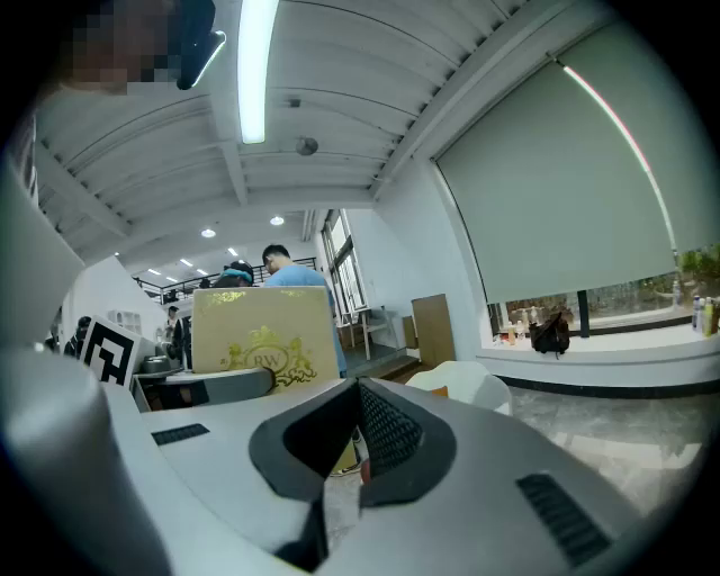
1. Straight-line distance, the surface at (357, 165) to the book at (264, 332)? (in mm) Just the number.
2640
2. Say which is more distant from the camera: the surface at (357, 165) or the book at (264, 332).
surface at (357, 165)
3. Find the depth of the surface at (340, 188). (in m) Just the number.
2.425
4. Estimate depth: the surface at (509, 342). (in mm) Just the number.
1349
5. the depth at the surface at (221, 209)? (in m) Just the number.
1.742
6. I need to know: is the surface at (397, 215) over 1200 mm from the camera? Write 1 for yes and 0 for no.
1
